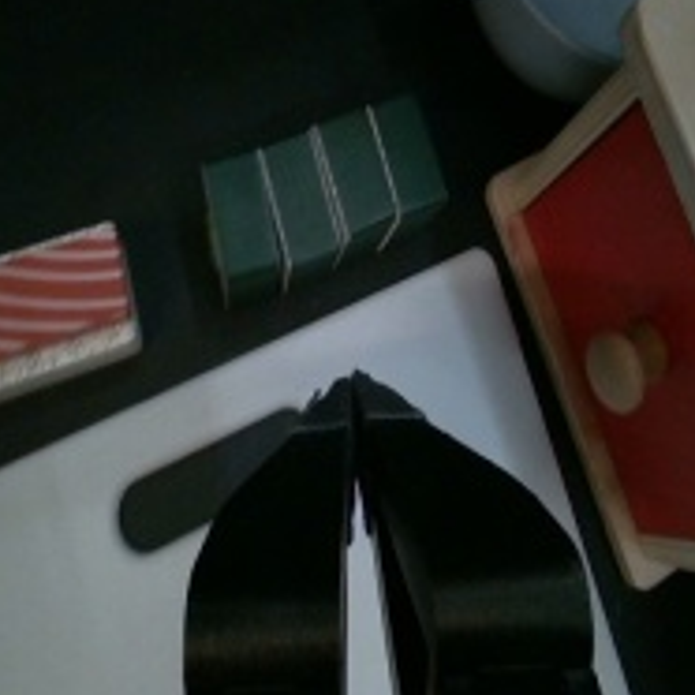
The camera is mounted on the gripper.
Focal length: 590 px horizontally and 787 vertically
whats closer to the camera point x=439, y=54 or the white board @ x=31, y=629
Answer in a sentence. The white board @ x=31, y=629 is closest.
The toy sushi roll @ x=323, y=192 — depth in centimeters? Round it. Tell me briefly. Roughly 22 cm from the viewpoint.
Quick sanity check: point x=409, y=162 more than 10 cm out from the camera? Yes
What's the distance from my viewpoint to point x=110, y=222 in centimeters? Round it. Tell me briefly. Close to 23 cm.
